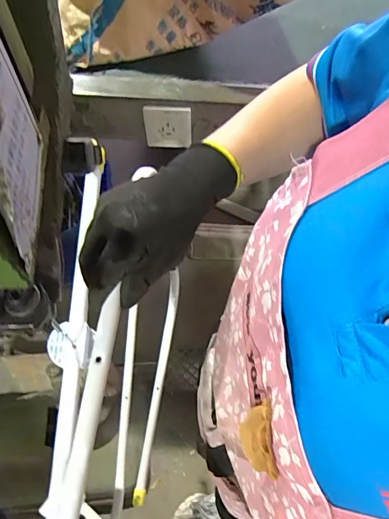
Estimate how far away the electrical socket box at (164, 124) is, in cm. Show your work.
Edge pixels: (144, 126), (191, 126)
True size ~ 9.2 cm
Size in pixels = 191 - 144 = 47 px
Focal length ~ 400 px
Depth = focal length * true size / size in pixels = 400 * 9.2 / 47 = 78.3 cm
